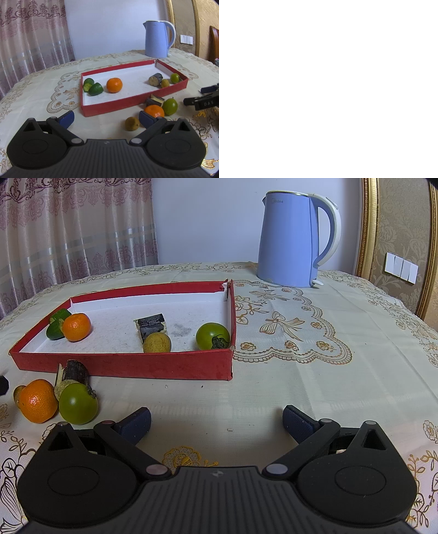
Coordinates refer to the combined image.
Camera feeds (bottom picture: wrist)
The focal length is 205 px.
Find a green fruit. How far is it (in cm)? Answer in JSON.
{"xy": [213, 336], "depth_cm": 19.6}
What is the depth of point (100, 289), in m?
0.454
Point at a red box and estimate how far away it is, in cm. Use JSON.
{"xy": [123, 367], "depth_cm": 17.6}
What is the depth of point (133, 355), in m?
0.165
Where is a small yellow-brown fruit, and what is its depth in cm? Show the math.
Pixel: (157, 343)
Edge pixels: (143, 343), (171, 341)
Apparent size = √((171 − 143)² + (343 − 341)²) = 28 px
Physical size ≈ 2.8 cm
Depth = focal length × physical size / apparent size = 205 × 2.8 / 28 = 20.5 cm
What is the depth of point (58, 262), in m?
0.715
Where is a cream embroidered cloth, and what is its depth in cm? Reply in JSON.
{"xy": [314, 370], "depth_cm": 19.6}
